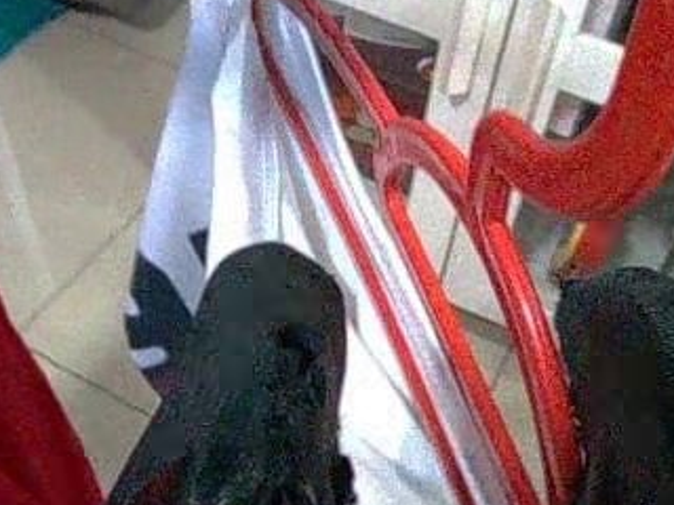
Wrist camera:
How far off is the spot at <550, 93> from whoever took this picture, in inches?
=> 31.4
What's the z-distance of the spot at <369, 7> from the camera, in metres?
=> 0.831
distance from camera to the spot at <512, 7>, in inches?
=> 29.7
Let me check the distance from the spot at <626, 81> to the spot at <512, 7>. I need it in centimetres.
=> 73.5
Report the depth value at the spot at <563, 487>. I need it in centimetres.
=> 8.9
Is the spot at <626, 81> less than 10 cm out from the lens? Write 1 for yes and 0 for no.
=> 1
